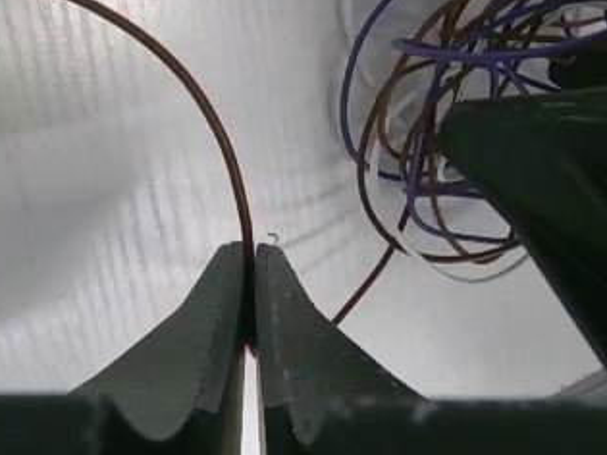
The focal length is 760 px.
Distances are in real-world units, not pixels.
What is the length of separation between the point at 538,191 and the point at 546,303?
9.9 cm

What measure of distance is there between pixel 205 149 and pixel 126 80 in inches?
0.98

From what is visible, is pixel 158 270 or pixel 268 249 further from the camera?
pixel 158 270

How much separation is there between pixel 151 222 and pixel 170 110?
0.026 m

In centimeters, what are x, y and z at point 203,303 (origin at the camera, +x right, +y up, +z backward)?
(-1.5, -1.1, -10.8)

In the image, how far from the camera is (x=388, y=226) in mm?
206

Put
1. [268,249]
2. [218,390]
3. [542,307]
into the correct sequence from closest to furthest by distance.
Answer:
1. [218,390]
2. [268,249]
3. [542,307]

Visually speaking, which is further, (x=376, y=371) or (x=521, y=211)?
(x=521, y=211)

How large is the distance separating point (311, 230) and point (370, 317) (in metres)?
0.035

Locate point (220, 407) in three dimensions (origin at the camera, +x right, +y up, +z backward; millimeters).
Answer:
(-9, -17, -73)

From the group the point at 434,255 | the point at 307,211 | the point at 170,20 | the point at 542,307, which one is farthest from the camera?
the point at 542,307

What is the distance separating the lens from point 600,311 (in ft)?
0.510

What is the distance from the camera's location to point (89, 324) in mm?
173

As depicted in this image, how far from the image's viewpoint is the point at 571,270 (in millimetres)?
159

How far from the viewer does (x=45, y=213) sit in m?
0.160

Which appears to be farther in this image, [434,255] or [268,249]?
[434,255]

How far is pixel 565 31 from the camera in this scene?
0.683 feet

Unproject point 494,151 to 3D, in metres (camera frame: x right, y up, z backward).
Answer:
(0.039, 0.016, -0.163)

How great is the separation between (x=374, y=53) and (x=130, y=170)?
6.8cm

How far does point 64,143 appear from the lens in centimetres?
15.8

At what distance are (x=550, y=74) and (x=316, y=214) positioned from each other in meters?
0.074

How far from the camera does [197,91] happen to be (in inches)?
6.62

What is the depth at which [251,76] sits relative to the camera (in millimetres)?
173
